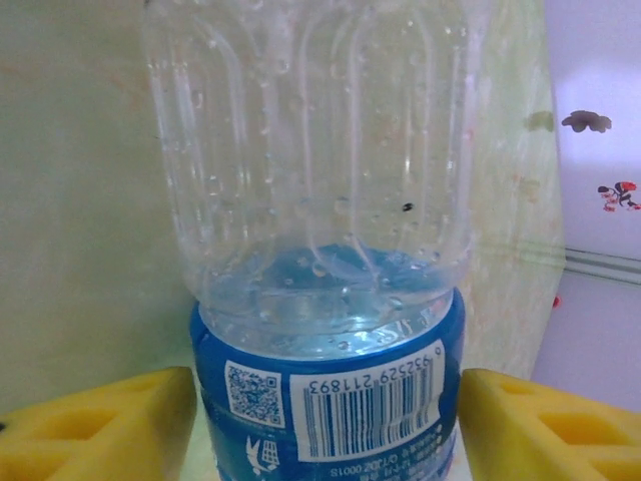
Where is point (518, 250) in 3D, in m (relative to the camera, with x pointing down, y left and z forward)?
(0.009, -0.183, 0.362)

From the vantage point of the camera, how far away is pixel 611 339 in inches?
22.41

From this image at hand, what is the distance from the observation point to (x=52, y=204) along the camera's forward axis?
0.248 feet

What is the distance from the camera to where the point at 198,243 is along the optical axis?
10.3 cm

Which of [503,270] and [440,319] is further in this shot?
[503,270]

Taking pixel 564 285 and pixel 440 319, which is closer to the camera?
pixel 440 319

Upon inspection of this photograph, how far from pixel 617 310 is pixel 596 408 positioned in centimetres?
64.9

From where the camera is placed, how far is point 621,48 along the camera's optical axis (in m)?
0.316

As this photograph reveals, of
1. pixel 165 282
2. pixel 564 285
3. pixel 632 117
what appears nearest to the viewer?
pixel 165 282

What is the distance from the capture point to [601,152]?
0.422 m

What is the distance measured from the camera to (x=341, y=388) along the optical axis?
0.067 meters

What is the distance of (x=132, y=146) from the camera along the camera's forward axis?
8.5 centimetres

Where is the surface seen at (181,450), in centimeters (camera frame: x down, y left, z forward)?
(4.6, 3.0, 8.5)

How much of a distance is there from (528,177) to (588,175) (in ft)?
0.587

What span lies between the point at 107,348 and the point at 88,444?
0.032 meters

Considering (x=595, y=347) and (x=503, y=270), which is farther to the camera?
(x=595, y=347)

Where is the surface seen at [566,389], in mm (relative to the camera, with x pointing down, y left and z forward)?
(218, -359, 569)

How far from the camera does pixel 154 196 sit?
0.298ft

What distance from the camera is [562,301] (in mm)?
625

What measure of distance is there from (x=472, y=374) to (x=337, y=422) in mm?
34

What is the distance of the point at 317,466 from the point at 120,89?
0.084m

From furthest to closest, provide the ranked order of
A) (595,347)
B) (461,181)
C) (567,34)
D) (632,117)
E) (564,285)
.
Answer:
(564,285) > (595,347) > (632,117) > (567,34) > (461,181)

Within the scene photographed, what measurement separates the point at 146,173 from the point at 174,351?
0.046 metres
